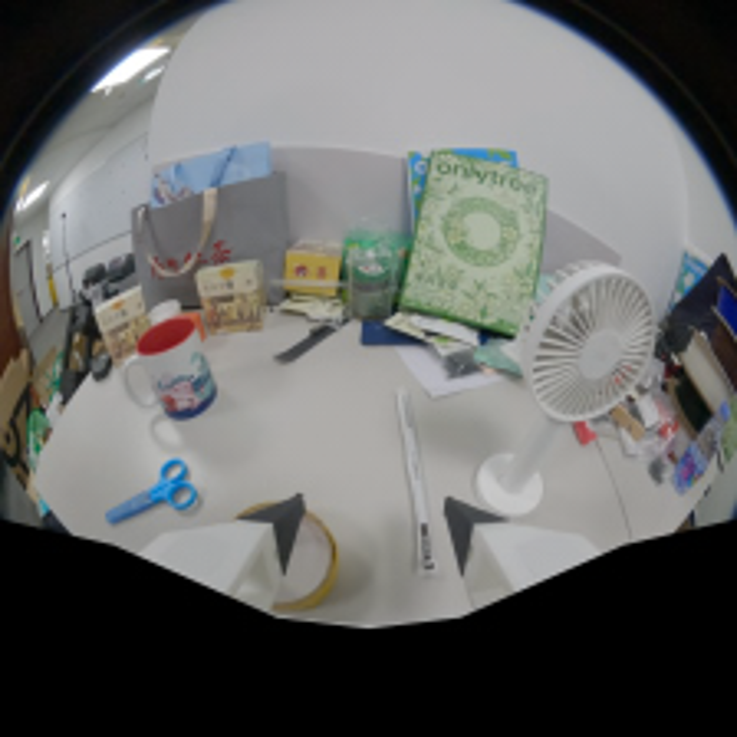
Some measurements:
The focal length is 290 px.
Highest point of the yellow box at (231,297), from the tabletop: 0.110 m
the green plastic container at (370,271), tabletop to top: 0.109 m
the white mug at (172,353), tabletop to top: 0.091 m
